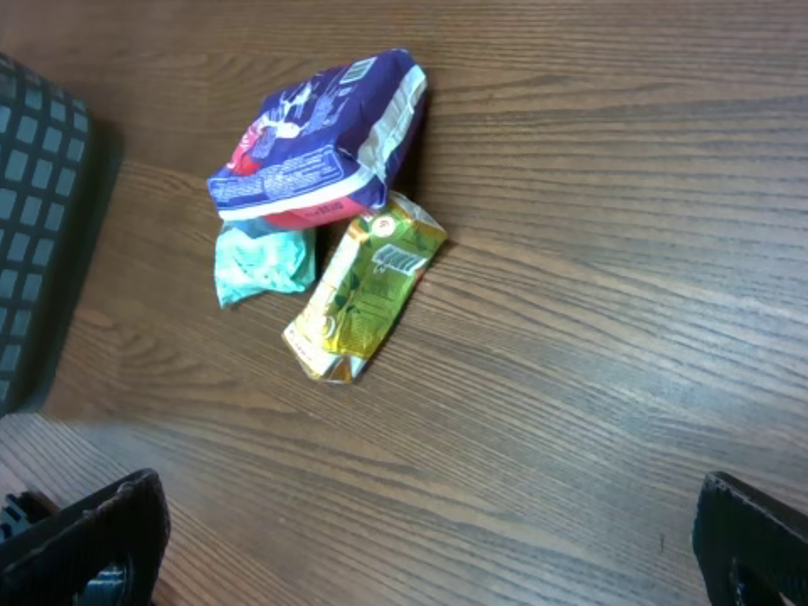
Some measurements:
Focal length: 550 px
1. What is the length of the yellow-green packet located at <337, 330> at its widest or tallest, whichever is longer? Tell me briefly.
I'd say 134 millimetres.
